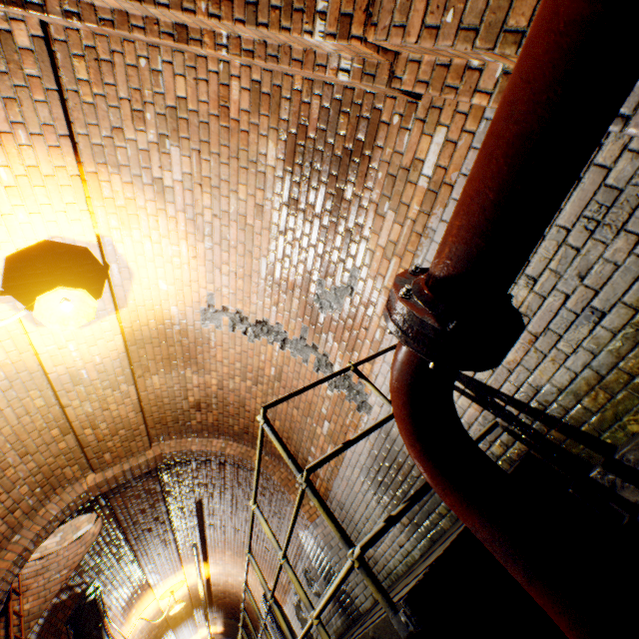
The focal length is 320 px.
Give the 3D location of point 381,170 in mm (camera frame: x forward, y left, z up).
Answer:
(2500, -488, 1168)

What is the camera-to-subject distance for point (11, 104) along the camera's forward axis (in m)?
2.38

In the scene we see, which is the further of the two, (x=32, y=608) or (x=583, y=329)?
(x=32, y=608)

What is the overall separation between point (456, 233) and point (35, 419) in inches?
205

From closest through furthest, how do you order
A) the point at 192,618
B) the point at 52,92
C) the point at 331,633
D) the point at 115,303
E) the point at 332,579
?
1. the point at 52,92
2. the point at 115,303
3. the point at 332,579
4. the point at 331,633
5. the point at 192,618

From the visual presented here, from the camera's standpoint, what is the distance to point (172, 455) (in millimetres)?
5672

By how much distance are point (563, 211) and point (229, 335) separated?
379 cm

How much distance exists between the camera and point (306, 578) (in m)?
6.45

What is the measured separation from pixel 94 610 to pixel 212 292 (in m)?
7.29

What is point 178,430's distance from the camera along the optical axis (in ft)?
18.5

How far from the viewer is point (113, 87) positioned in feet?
8.77

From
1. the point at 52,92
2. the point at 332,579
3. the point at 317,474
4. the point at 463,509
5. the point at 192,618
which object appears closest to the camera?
the point at 463,509

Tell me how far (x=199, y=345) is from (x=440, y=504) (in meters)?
3.51

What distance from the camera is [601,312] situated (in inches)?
67.6

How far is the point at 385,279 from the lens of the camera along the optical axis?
2.80 meters

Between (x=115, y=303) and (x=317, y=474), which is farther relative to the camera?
(x=317, y=474)

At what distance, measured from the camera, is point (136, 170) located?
10.1 feet

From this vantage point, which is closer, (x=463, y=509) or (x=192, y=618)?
(x=463, y=509)

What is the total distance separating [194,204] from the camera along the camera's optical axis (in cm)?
335

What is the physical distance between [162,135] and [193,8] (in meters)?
1.22

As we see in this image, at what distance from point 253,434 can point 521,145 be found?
18.8 ft

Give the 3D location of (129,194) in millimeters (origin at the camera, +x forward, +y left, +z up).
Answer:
(3186, 1896, 1249)

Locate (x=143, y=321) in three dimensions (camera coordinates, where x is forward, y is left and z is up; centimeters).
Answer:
(411, 227, -3)
